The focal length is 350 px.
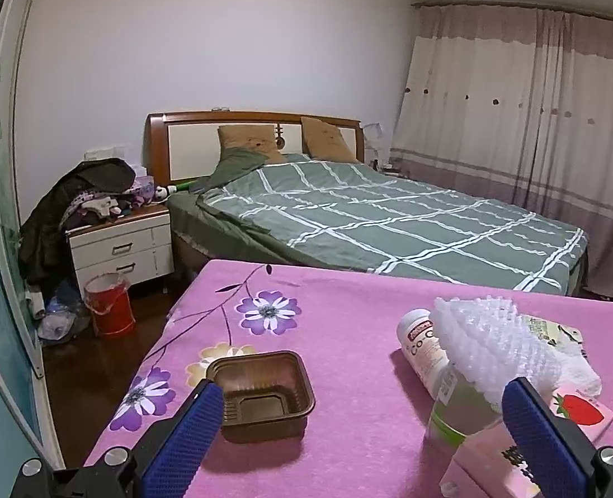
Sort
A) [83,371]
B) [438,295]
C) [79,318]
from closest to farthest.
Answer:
[438,295] < [83,371] < [79,318]

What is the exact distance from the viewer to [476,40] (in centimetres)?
259.5

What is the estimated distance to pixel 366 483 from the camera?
169 millimetres

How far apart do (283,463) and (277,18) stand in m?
2.797

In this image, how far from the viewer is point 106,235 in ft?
5.043

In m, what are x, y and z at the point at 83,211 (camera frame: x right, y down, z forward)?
(-1.121, -0.218, 1.451)

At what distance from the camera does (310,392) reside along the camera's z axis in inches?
8.23

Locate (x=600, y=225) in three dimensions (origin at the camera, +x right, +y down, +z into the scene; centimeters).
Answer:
(235.5, -28.0, 204.9)

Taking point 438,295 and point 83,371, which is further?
point 83,371

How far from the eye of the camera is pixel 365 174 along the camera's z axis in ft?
8.454

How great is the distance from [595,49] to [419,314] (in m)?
3.301

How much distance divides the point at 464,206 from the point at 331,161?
1105 mm

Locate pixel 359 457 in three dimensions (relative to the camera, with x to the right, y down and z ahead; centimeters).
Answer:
(3.0, 13.2, 18.8)

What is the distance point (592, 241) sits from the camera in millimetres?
2115

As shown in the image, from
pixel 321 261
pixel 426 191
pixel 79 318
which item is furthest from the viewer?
pixel 426 191

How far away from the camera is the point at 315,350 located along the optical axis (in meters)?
0.294

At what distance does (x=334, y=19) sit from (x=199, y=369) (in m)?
3.104

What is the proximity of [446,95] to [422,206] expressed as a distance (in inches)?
74.48

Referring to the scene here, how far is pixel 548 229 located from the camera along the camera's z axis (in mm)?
1570

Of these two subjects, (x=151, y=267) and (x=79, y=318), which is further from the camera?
(x=151, y=267)

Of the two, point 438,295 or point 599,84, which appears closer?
point 438,295

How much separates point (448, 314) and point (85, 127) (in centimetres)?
217.9

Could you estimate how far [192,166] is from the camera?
2.111 metres
